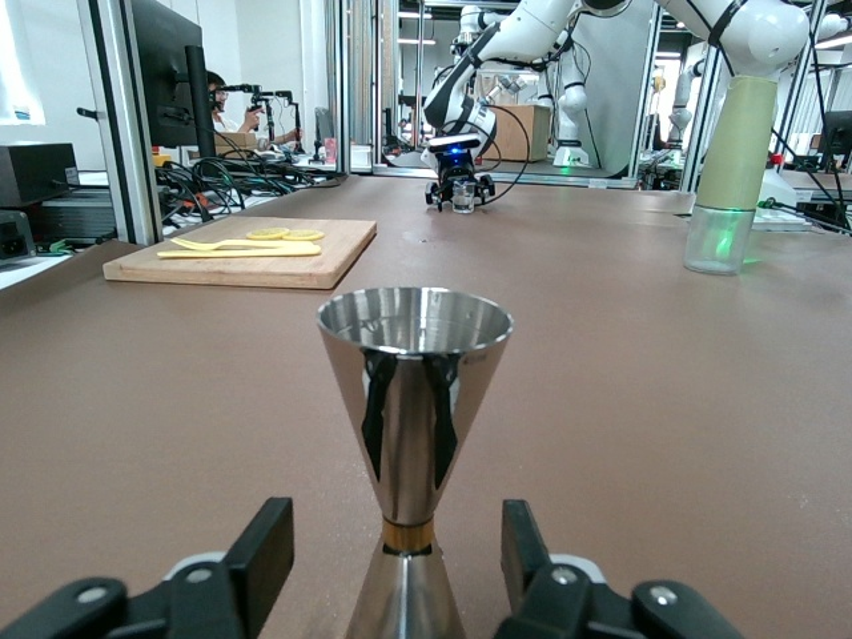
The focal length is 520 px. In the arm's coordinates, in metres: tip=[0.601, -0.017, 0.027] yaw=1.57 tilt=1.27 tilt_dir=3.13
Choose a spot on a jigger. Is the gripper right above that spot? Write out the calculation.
Jigger: at (416, 353)
Where the gripper would land: (398, 520)
Error right in the picture ≈ 0.006 m
Error up in the picture ≈ -0.036 m (measured in the arm's xy plane; from this camera angle, the point appears above the landing spot)
Picture right, in the arm's axes = (cos(yaw), sin(yaw)) = (cos(1.57), sin(1.57)) = (0.001, 1.000)
Picture up, in the arm's axes = (-sin(yaw), cos(yaw)) = (-1.000, 0.001)
Move = error right × picture right + error up × picture up = 0.006 × (0.001, 1.000) + (-0.036) × (-1.000, 0.001) = (0.036, 0.006) m
Target = tip + move = (0.601, -0.017) + (0.036, 0.006) = (0.637, -0.011) m
Length of the move = √(0.036² + 0.006²) = 0.036 m
Lined up (within 0.02 m)? 0.036 ≥ 0.02, so no
